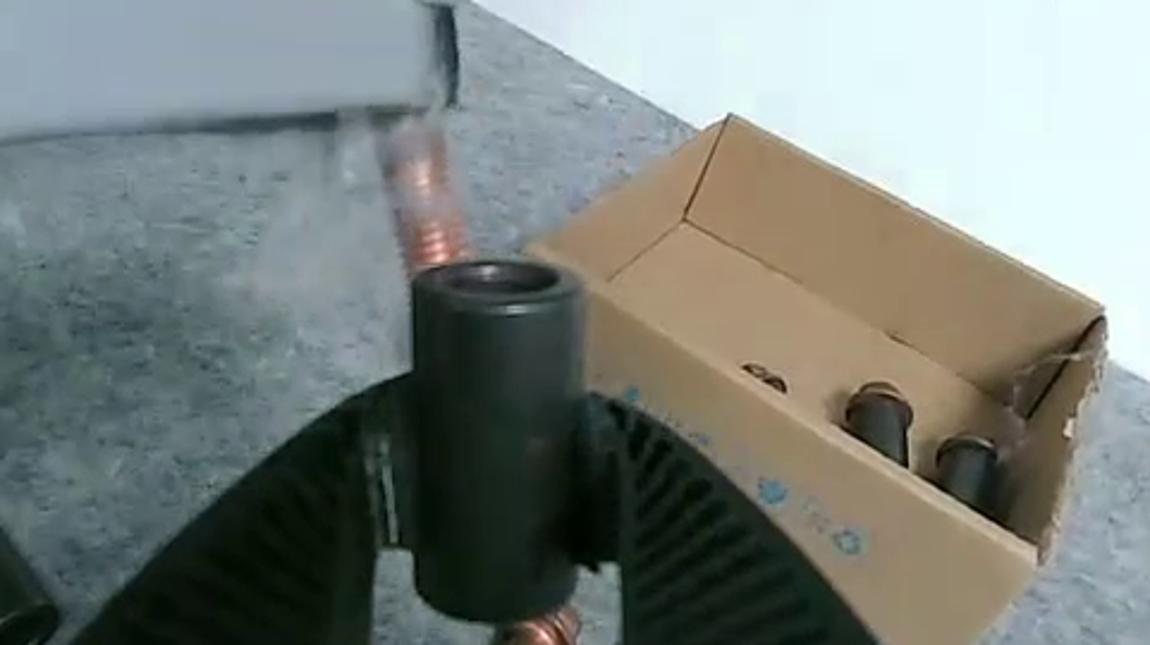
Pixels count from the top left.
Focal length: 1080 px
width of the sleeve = 1.7 centimetres
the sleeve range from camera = 11.0 centimetres
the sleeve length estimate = 3.9 centimetres
